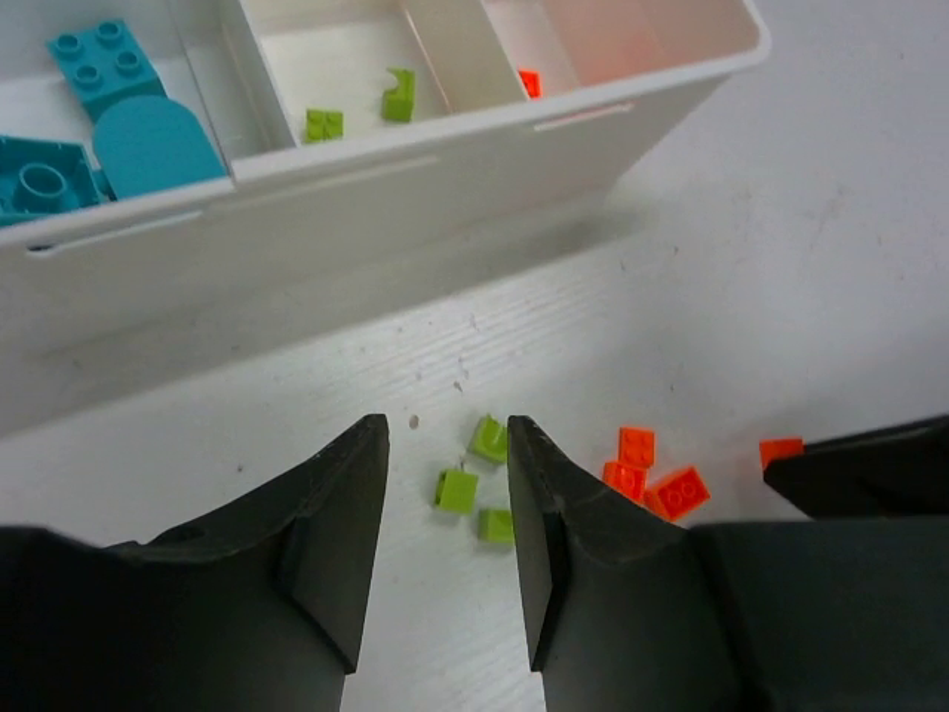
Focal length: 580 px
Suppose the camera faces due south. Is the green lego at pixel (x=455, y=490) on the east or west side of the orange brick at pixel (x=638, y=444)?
East
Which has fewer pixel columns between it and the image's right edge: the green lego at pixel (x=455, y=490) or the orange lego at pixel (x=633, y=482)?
The orange lego
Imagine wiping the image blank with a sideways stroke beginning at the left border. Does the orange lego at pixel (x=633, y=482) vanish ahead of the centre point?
No
